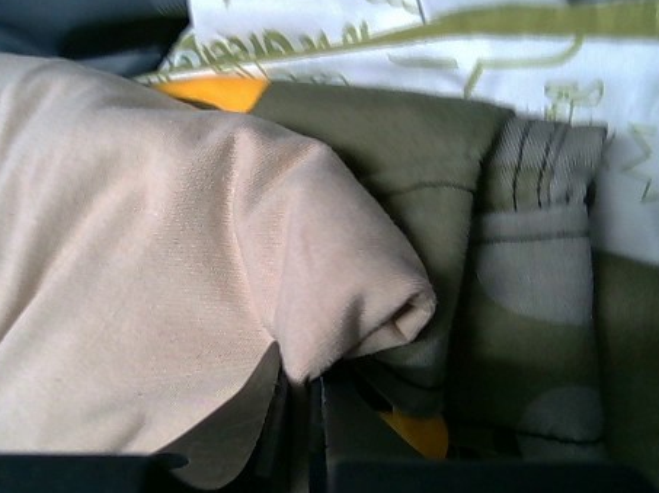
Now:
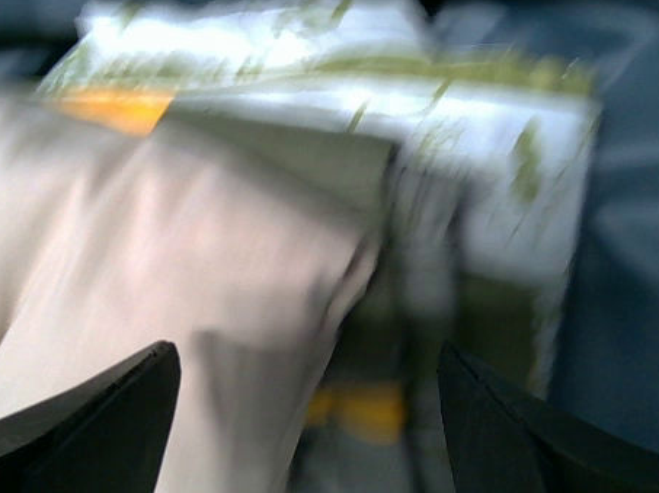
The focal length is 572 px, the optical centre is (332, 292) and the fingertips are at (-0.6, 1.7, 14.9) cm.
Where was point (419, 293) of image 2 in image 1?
[544, 281]
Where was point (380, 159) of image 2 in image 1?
[487, 131]
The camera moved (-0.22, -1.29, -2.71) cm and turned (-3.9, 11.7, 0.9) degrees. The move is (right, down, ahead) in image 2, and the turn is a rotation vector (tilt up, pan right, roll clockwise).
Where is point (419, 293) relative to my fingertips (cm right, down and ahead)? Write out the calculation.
In image 1: (544, 281)
Lens distortion: small
Corrected for the turn = (544, 281) rotated by (3.9, -11.7, -0.9) degrees = (419, 241)
Disparity in y = 241 - 293 = -52 px
Pixels from centre = 241 - 292 = -51 px
Depth = (focal length * move down - pixels from centre * move ahead) / disparity = (572 * (-1.29) - (-51) * (-2.71)) / (-52) = (-737.88 - 138.21) / (-52) = -876.09 / (-52) = 16.8 cm
Right of the camera = (x - centre x) * depth / focal length = (419 - 332) * 16.8 / 572 = 2.6 cm
Down from the camera = (y - centre y) * depth / focal length = (293 - 292) * 16.8 / 572 = 0.0 cm
Offset = (right, down, depth) - fingertips = (2.6, 0.0, 16.8) - (-0.6, 1.7, 14.9) = (3.2, -1.7, 1.9) cm
Would closing now pinch that exact spot? no
